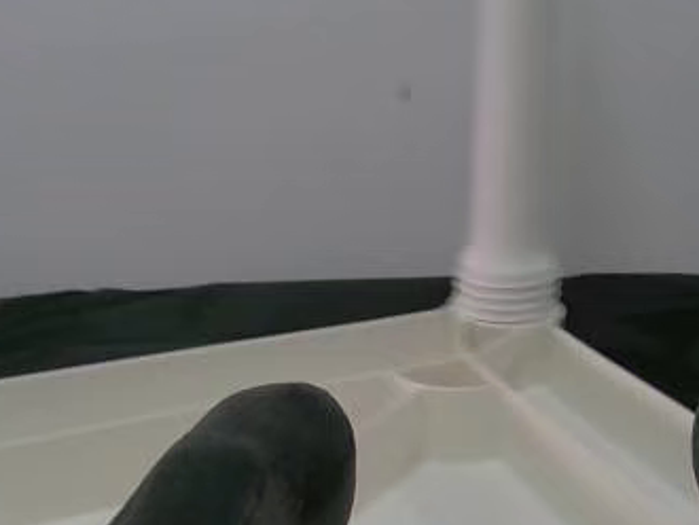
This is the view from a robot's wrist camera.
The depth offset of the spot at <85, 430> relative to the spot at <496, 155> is -6.4 cm.
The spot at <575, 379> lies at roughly 36.2 cm from the camera.
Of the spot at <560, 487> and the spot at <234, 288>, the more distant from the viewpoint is the spot at <234, 288>.
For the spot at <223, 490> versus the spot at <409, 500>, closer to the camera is the spot at <223, 490>.
